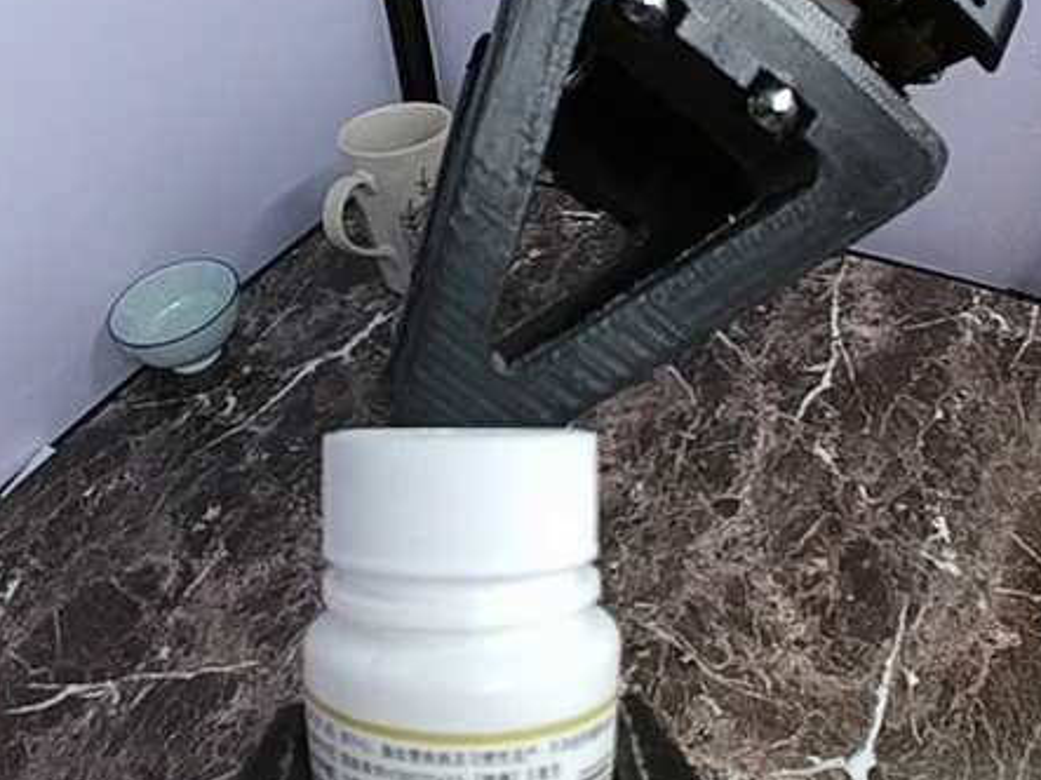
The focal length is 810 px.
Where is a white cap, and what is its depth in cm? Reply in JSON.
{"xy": [421, 503], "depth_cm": 6.9}
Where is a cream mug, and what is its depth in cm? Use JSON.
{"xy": [414, 135], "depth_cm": 64.3}
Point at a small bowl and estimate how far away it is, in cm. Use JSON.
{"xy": [175, 315], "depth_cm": 64.8}
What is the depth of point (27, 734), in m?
0.390
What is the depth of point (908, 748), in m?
0.311
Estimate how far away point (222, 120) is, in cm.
69.2
